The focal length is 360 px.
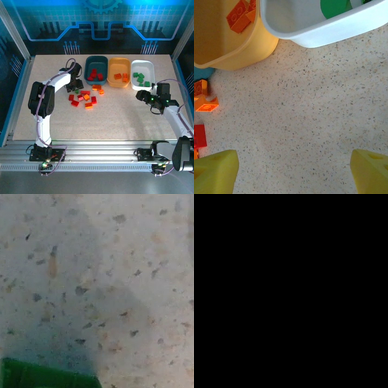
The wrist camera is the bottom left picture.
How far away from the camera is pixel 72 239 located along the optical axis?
105mm

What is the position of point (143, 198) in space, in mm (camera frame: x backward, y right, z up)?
(-107, 13, 27)

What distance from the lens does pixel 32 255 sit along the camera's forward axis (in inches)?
4.08

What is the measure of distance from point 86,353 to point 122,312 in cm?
1.7

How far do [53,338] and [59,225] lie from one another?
34mm

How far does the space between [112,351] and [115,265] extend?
2.7cm

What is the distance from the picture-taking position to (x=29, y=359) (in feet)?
0.361

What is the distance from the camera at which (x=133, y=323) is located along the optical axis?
0.375 ft

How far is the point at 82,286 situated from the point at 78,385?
0.030 metres

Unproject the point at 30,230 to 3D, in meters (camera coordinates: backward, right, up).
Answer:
(-0.102, -0.019, 0.017)

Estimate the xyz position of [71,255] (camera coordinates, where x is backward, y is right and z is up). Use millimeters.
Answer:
(-106, -8, 10)

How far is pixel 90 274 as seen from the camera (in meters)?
0.108

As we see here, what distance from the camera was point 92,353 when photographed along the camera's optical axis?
11.4 centimetres

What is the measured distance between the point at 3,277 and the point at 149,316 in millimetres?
46

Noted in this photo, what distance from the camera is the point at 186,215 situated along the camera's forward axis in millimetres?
110

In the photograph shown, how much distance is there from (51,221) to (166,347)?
2.11 inches

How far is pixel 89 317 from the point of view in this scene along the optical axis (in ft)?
0.364

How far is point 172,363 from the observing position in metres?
0.120
